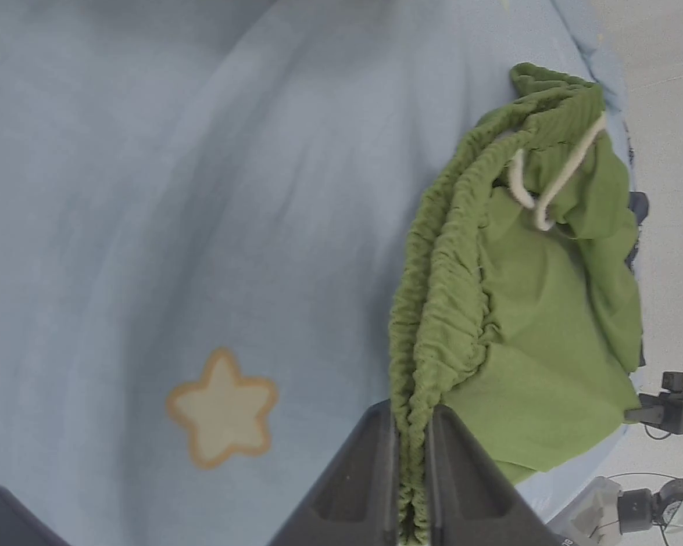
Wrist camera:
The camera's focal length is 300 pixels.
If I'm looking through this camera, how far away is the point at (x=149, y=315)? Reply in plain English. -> About 8.1 centimetres from the camera.
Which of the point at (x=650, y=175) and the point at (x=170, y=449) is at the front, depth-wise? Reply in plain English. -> Closer: the point at (x=170, y=449)
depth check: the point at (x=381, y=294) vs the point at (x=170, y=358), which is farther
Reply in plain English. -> That would be the point at (x=381, y=294).
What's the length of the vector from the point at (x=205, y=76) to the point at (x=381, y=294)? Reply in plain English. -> Straight line: 10.4 centimetres.
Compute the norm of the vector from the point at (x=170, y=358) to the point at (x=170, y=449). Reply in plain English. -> 2.8 centimetres or so.
